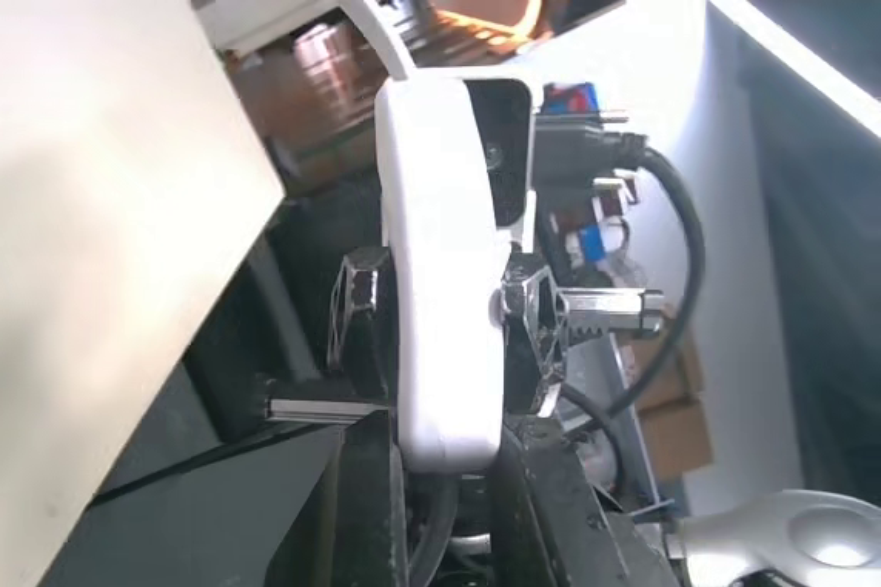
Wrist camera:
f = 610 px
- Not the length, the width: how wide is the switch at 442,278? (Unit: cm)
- Somewhere near 1.6 cm.
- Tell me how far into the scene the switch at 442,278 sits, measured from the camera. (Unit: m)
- It's roughly 0.084 m from the lens.
